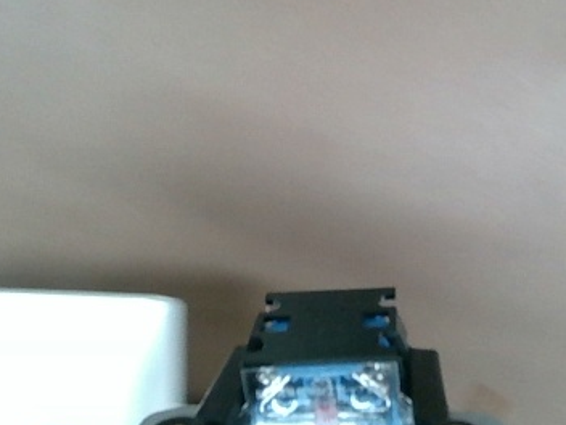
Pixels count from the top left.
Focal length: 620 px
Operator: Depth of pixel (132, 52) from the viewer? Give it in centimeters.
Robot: 52.3 cm
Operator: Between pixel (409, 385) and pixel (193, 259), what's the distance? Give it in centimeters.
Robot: 39.2 cm
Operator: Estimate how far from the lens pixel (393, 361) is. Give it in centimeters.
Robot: 13.1 cm
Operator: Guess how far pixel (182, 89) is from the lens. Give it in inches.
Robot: 20.2 in
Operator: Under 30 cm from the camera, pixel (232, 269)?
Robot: No
